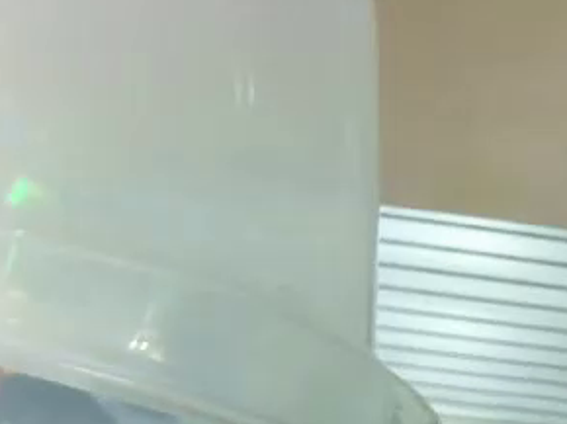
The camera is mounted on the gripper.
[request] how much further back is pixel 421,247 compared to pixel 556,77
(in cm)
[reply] About 30.5 cm
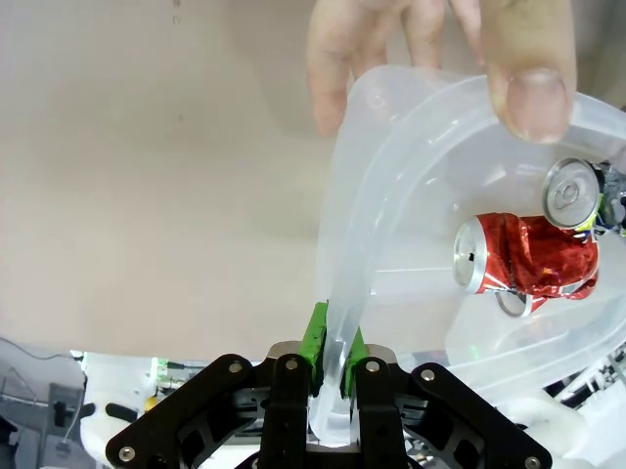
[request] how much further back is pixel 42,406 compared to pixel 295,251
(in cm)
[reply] About 179.2 cm
